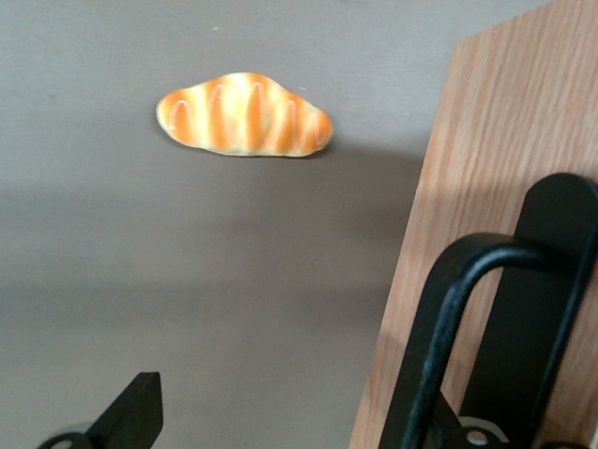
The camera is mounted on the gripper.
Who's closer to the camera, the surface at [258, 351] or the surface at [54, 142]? The surface at [54, 142]
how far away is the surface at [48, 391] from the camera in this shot Approximately 36.4 cm
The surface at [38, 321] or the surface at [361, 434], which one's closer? The surface at [361, 434]
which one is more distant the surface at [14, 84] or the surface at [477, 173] The surface at [14, 84]
